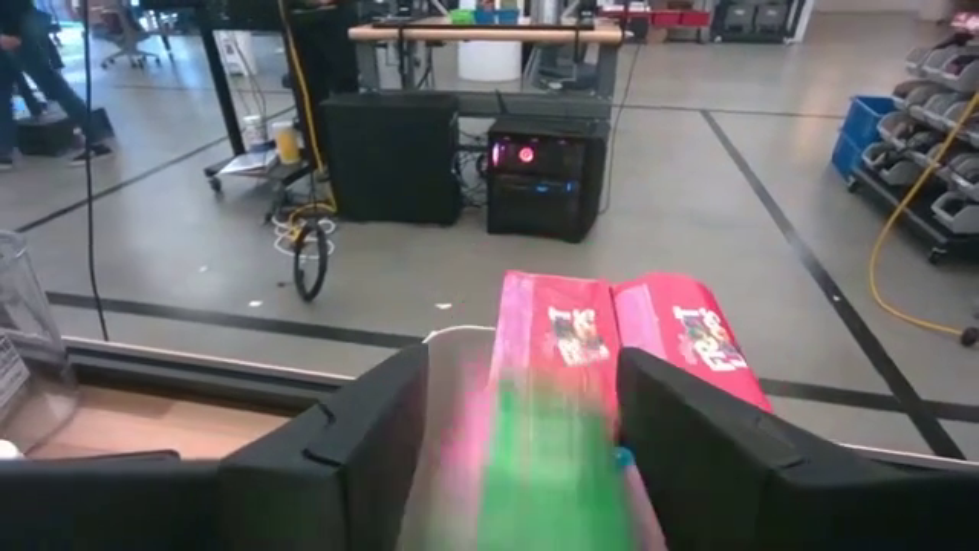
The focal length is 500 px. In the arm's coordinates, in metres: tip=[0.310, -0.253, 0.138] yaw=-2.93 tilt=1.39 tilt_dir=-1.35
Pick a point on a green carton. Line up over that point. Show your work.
Green carton: pixel (539, 461)
Going straight down, the gripper lands at: (531, 457)
Error right in the image ≈ 0.002 m
Error up in the image ≈ -0.001 m
Image right, in the arm's axes = (cos(yaw), sin(yaw)) = (cos(-2.93), sin(-2.93)) = (-0.978, -0.210)
Image up, in the arm's axes = (-sin(yaw), cos(yaw)) = (0.210, -0.978)
Move = error right × image right + error up × image up = 0.002 × (-0.978, -0.210) + (-0.001) × (0.210, -0.978) = (-0.002, 0.001) m
New position = tip + move = (0.310, -0.253) + (-0.002, 0.001) = (0.308, -0.252) m
Length of the move = √((-0.002)² + 0.001²) = 0.002 m
Lined up before the move (within 0.02 m)? 0.002 < 0.02, so yes
